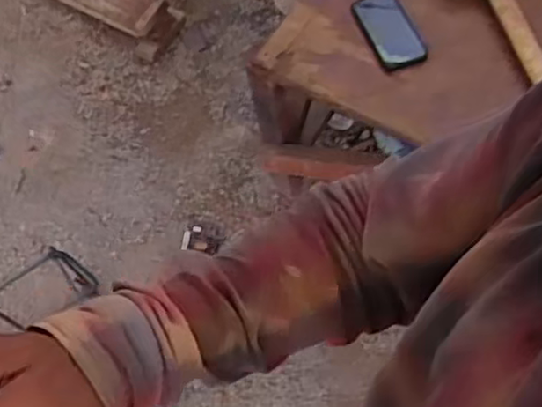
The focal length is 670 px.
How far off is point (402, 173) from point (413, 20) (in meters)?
0.740

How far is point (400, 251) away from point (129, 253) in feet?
3.938

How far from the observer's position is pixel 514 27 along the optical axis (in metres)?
1.034

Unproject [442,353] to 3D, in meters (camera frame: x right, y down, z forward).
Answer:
(0.083, 0.073, 0.331)

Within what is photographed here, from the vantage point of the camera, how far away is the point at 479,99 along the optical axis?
39.82 inches

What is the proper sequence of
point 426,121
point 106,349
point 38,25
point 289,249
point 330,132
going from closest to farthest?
point 106,349 → point 289,249 → point 426,121 → point 330,132 → point 38,25

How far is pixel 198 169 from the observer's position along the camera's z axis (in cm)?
156.8

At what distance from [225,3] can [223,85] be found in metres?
0.237

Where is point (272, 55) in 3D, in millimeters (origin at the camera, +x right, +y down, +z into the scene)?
(2, -236, 1075)

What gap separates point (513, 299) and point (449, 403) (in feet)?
0.212

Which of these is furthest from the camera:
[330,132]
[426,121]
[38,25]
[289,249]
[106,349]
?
[38,25]

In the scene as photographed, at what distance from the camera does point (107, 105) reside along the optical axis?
162.2 centimetres

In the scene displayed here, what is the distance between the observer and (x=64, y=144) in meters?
1.590

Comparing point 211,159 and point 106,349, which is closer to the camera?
point 106,349

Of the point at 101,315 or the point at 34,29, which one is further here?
the point at 34,29

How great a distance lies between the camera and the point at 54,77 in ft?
5.502

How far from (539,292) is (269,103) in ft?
3.272

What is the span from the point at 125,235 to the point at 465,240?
1244mm

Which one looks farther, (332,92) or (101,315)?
(332,92)

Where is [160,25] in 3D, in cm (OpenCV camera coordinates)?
(-27.1, -43.8, 164.4)

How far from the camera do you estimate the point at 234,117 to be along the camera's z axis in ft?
5.187

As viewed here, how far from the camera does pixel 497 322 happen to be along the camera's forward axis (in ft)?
0.946

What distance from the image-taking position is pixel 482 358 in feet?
0.961
